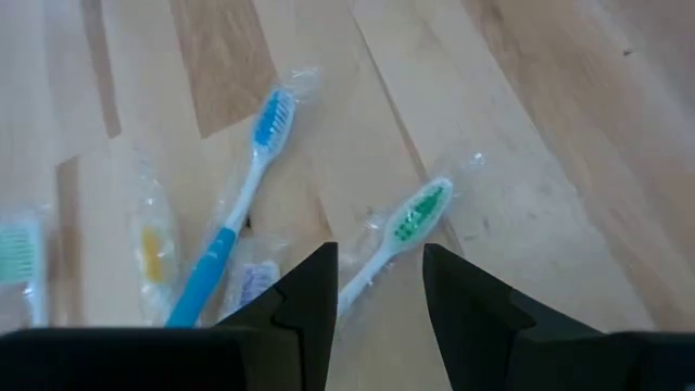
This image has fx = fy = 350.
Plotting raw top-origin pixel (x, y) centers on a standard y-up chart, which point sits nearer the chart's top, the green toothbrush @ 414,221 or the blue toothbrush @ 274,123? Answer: the green toothbrush
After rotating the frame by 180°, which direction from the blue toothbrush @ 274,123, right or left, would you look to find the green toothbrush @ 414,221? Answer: left
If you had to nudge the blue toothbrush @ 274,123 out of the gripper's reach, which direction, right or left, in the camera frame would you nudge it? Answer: left
